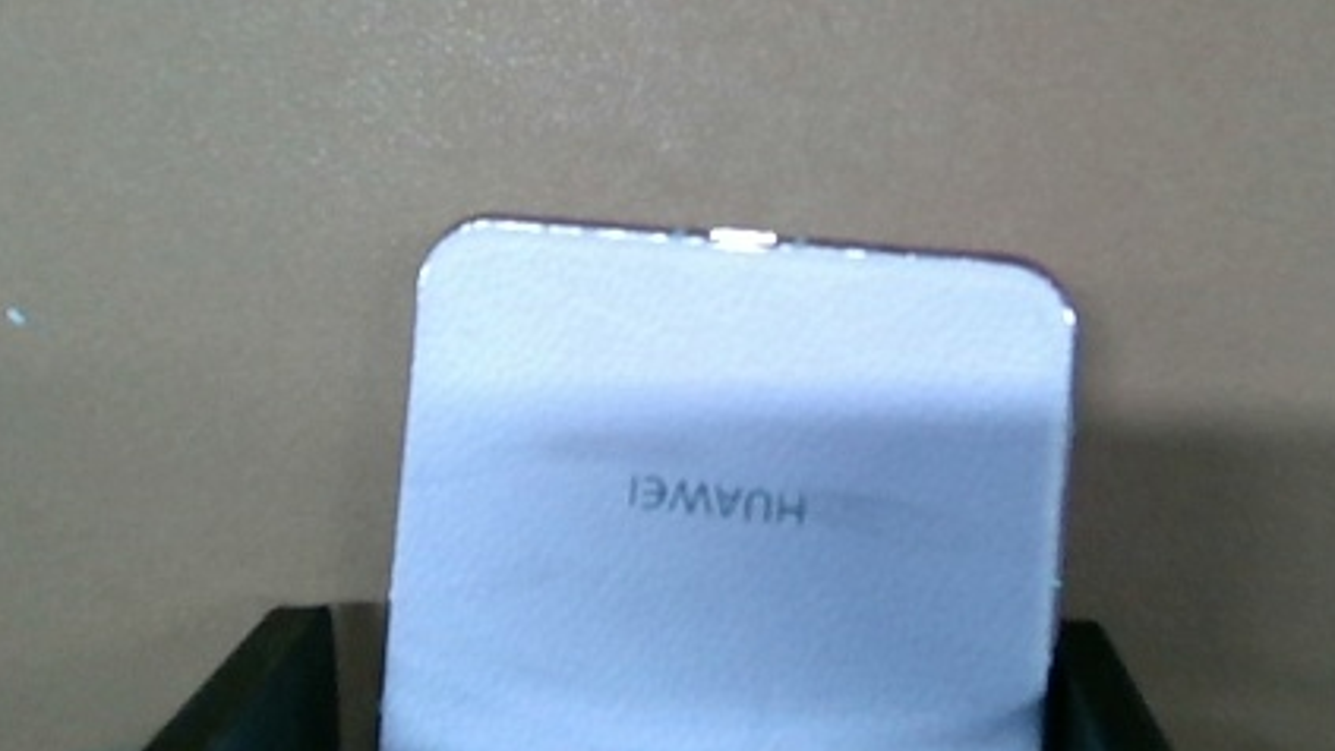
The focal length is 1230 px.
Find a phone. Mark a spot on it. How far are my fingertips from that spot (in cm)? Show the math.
Where the fingertips would meet: pixel (697, 648), depth ≈ 16.4 cm
Phone: pixel (730, 490), depth ≈ 13.1 cm
Forward = object depth - fingertip depth = 13.1 - 16.4 = -3.3 cm
Right of the fingertips ≈ 0.6 cm
Down from the fingertips ≈ -2.9 cm
Distance = √(forward² + right² + down²) = √((-3.3)² + 0.6² + (-2.9)²) = 4.4 cm
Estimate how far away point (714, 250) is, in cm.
13.3
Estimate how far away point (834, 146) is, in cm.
15.2
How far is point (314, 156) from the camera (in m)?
0.156
